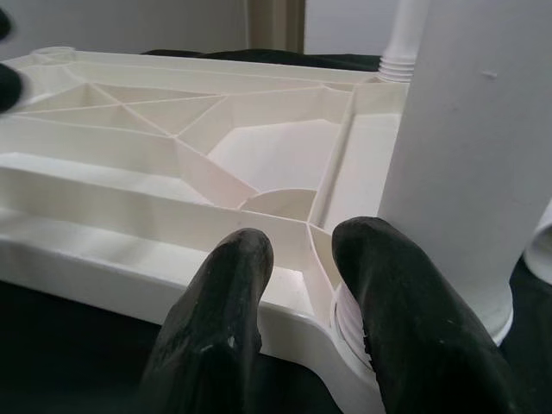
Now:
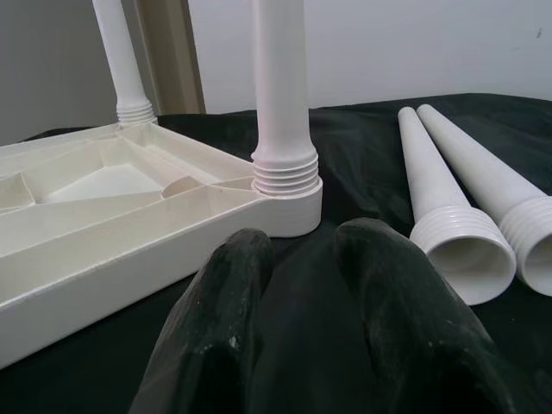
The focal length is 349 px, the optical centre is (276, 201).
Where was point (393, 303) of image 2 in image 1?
on the gripper
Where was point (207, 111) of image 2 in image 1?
[309, 51]
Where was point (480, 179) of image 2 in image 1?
out of view
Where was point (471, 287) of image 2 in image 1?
out of view
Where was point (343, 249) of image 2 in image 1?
on the gripper
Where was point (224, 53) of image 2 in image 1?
out of view
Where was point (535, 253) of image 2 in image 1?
out of view
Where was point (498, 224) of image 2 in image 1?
out of view
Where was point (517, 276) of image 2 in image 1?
out of view
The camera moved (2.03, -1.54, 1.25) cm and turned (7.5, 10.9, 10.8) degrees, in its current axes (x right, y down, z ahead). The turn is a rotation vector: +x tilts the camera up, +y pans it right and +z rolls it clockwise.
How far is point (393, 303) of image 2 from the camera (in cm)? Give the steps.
Same point in image 1: it moves with the camera, so can't triangulate
Depth ≈ 6.5 cm
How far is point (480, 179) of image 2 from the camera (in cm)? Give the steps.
Same point in image 1: out of view, so can't triangulate
Depth ≈ 23.8 cm
